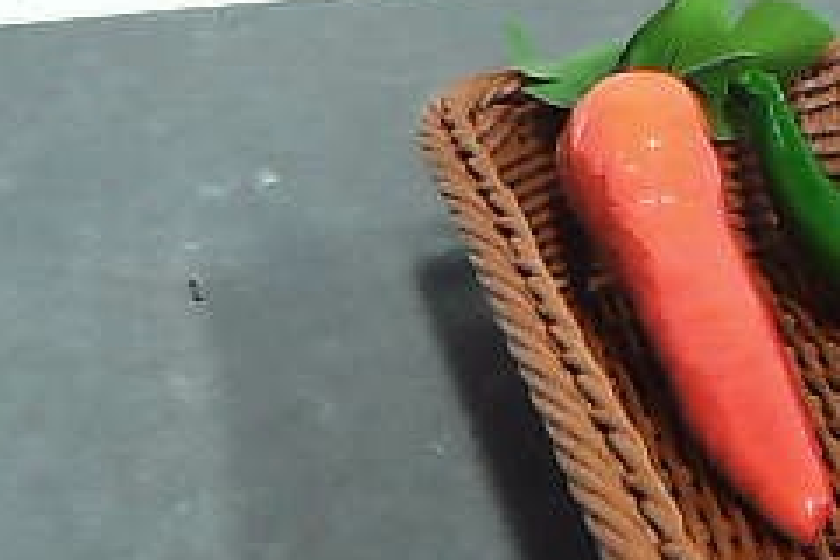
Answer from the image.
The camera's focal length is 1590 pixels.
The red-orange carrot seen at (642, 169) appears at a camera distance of 38.6 centimetres.
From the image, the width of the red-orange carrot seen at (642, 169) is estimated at 2.9 centimetres.
